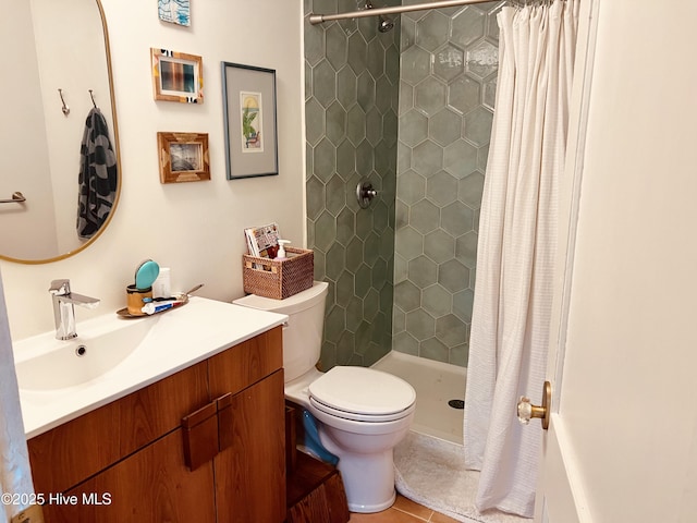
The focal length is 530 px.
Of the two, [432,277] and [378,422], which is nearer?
[378,422]

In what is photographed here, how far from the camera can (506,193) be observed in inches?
80.8

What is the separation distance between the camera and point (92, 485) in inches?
46.9

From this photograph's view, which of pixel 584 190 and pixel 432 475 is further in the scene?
pixel 432 475

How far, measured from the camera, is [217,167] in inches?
78.7

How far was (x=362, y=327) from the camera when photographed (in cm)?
309

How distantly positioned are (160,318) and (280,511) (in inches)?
31.0

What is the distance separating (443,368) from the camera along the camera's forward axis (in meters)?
3.34

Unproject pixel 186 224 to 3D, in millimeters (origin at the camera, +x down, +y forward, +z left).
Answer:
(-132, 1911, 584)

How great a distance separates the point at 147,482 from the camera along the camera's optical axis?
133cm

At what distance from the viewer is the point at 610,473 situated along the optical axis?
0.63 m

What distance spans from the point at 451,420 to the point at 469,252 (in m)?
0.96

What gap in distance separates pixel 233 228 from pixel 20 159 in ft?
2.68

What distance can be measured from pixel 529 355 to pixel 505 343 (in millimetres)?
100

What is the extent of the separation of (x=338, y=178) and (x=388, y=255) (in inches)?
31.8

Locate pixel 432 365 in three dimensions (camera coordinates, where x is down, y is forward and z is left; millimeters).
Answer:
(663, 3375, -538)

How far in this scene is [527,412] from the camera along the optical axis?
1019 mm

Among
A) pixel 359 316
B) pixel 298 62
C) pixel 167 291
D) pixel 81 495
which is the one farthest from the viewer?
pixel 359 316

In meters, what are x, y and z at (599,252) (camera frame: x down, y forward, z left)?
(-0.01, 0.73, -0.35)

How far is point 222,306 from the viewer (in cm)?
182

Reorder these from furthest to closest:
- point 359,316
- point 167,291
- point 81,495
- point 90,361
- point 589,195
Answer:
point 359,316, point 167,291, point 90,361, point 81,495, point 589,195

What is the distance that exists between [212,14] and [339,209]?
1.11 metres
